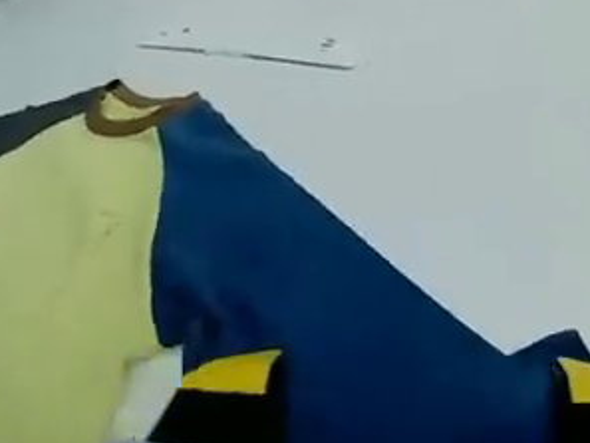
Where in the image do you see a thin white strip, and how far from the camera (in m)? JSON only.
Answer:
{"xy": [251, 48], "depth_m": 0.405}

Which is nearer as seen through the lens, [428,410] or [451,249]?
[428,410]

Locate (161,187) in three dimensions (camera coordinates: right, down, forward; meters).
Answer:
(-0.091, -0.020, 0.273)

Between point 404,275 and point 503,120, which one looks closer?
point 404,275

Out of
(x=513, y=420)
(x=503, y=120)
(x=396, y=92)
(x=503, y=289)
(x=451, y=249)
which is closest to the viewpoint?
(x=513, y=420)

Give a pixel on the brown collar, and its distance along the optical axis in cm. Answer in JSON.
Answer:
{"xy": [124, 112], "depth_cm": 35.1}

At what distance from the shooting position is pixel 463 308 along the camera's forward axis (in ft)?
0.614

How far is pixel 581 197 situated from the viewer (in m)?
0.211

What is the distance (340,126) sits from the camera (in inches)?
11.64

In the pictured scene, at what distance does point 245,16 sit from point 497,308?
0.443m

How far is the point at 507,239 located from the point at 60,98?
0.475 m

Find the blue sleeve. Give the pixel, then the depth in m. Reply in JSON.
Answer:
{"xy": [330, 293], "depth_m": 0.203}

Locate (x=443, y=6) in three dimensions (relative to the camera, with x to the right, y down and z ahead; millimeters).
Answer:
(163, -249, 416)

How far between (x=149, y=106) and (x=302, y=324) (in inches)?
9.97

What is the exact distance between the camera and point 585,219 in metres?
0.201

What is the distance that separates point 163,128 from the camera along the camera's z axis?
1.047 ft

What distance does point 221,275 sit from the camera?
221 millimetres

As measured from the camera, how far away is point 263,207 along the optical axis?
0.809ft

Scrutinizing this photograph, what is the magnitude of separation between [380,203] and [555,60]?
0.243 meters

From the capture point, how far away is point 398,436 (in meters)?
0.150
